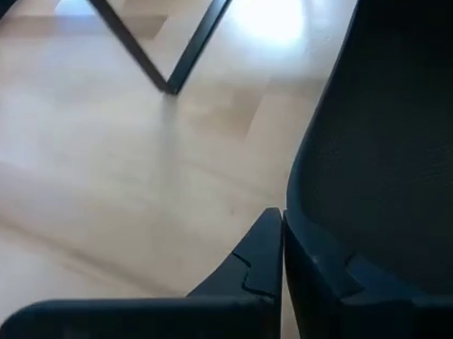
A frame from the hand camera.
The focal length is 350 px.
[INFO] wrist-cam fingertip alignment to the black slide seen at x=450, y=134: 63 mm to the right, 21 mm up
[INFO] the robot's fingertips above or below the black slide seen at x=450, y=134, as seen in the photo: below
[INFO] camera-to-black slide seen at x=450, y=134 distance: 131 mm
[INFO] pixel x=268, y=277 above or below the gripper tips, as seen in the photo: below
